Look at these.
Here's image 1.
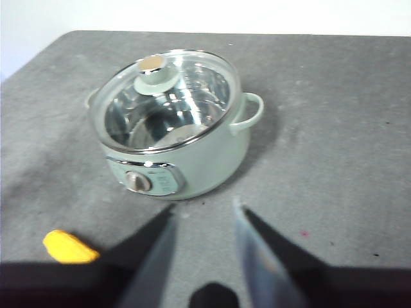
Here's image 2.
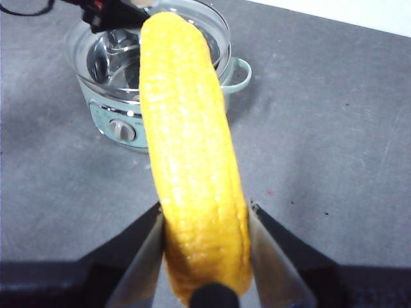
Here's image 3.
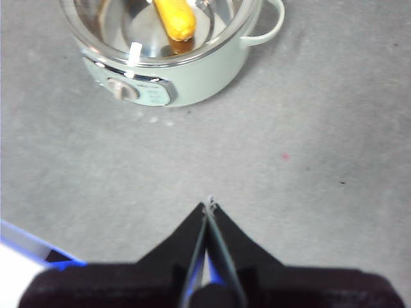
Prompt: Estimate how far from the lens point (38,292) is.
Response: 5.2 cm

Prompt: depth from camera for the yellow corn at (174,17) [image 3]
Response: 36.2 cm

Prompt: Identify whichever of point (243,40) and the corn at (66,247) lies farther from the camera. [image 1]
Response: point (243,40)

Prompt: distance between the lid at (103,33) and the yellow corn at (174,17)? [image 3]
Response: 10.8 cm

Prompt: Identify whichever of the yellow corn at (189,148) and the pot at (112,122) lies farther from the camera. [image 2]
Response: the pot

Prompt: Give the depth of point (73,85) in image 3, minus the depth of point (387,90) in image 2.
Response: -14.8 cm

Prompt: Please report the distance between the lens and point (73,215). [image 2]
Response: 42.9 cm

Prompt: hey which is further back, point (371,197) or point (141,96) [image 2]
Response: point (371,197)

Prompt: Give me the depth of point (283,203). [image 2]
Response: 45.0 cm

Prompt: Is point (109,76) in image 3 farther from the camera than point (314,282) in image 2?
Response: yes

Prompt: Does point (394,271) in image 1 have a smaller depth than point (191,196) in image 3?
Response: yes

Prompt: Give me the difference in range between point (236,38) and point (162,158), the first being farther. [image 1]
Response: 39.2 cm

